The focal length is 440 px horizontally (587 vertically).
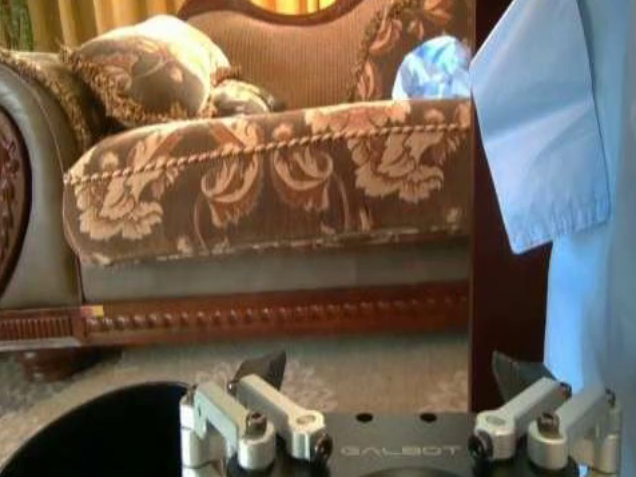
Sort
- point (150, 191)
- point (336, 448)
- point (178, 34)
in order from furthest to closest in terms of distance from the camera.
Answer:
point (178, 34) → point (150, 191) → point (336, 448)

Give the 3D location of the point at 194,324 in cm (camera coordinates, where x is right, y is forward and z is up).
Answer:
(-29.4, 109.2, -15.4)

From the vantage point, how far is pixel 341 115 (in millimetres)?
952

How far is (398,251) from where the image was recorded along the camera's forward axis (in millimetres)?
1007

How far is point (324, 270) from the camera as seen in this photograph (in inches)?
40.75

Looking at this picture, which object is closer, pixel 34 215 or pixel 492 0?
pixel 492 0

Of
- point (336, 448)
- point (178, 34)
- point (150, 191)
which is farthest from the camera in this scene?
point (178, 34)

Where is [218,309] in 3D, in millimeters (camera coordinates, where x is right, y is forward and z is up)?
(-235, 1079, -127)

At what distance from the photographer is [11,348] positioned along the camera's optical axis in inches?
44.85

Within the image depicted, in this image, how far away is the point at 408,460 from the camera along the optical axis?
12.2cm

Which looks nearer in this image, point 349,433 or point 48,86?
point 349,433

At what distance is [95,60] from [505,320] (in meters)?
1.035

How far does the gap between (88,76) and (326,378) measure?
2.599ft

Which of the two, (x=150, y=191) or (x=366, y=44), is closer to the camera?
(x=150, y=191)

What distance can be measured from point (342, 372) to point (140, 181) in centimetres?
56.4

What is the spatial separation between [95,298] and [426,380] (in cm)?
81.4

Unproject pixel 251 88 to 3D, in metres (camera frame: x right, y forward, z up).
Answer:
(-0.238, 1.620, 0.414)

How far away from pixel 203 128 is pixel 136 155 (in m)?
0.148

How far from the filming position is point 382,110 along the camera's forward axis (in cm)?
94.3

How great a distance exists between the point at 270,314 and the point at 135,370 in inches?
15.62

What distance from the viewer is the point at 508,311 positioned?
61.9cm

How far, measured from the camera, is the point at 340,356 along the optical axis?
3.701 feet

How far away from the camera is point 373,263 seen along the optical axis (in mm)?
1021
